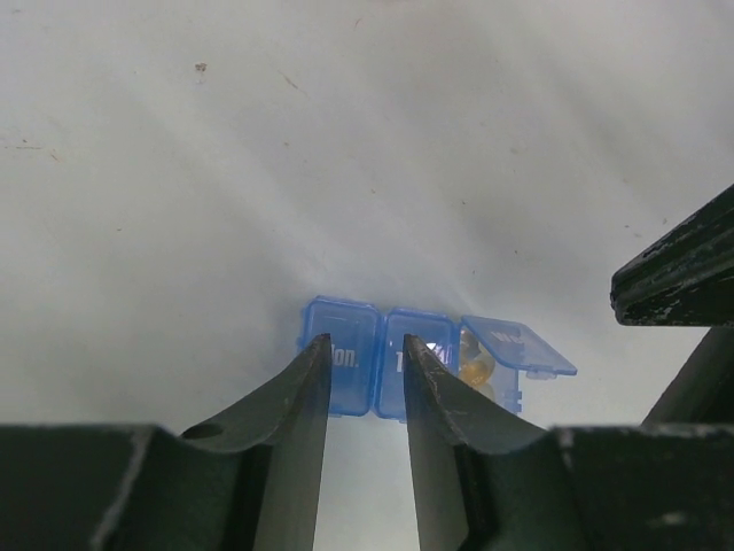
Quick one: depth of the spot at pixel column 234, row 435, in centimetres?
7.0 centimetres
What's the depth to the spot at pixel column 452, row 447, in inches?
2.4 inches
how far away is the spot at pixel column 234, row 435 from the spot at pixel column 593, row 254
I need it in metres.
0.197 metres
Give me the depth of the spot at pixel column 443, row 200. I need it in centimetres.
19.9 centimetres
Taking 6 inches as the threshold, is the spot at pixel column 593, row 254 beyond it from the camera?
yes
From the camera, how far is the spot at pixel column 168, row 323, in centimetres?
16.2 centimetres
